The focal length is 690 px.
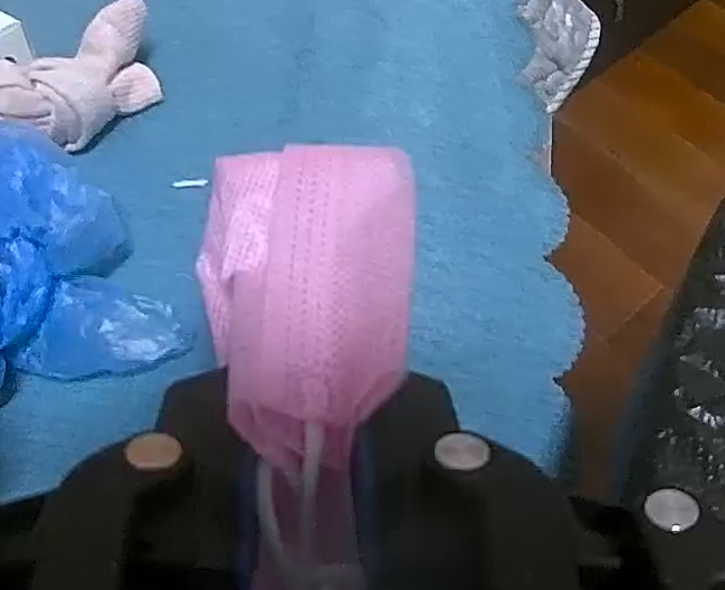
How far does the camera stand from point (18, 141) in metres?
0.176

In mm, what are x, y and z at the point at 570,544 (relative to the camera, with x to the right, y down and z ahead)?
(23, 28, 70)

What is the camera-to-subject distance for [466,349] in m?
0.178

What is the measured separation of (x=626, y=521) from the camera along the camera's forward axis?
0.075 metres

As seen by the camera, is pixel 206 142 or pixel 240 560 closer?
pixel 240 560

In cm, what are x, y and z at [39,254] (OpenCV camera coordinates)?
(-9.0, -0.9, 17.8)

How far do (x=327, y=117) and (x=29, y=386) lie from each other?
0.426 feet

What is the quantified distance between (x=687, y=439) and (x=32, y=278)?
0.547ft

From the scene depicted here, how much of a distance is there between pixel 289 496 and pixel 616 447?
7.4cm

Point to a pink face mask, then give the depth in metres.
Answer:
(313,274), 0.109 metres

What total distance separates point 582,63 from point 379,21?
0.206 m

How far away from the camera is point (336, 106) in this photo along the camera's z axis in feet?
0.746

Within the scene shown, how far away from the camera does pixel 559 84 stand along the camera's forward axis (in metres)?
0.395

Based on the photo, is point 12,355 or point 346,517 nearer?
point 346,517

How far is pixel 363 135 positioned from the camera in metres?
0.218

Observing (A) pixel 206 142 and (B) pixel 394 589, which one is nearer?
(B) pixel 394 589

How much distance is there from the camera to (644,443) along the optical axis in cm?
12.7

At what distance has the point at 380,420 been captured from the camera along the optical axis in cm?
9.6
